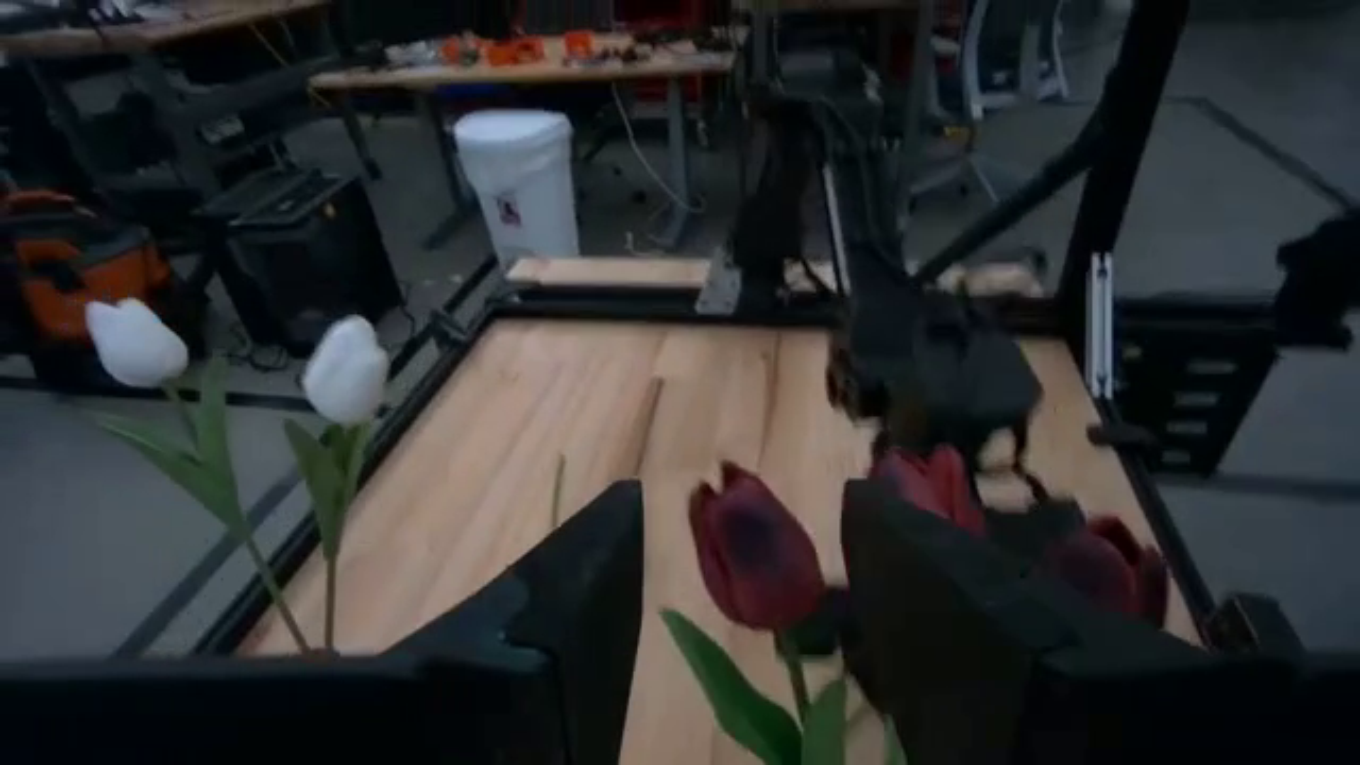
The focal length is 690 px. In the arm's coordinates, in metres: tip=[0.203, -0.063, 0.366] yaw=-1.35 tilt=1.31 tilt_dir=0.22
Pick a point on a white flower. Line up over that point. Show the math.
White flower: at (143, 351)
Spot straight below the gripper: below the image
Gap right in the image ≈ -0.293 m
Gap up in the image ≈ 0.224 m
Image right, in the arm's axes = (cos(yaw), sin(yaw)) = (cos(-1.35), sin(-1.35)) = (0.219, -0.976)
Image up, in the arm's axes = (-sin(yaw), cos(yaw)) = (0.976, 0.219)
Move = gap right × image right + gap up × image up = -0.293 × (0.219, -0.976) + 0.224 × (0.976, 0.219) = (0.154, 0.335) m
Goal = tip + move = (0.203, -0.063) + (0.154, 0.335) = (0.357, 0.272) m
Length of the move = √(0.154² + 0.335²) = 0.369 m
Lined up before the move (within 0.02 m)? 0.369 ≥ 0.02, so no
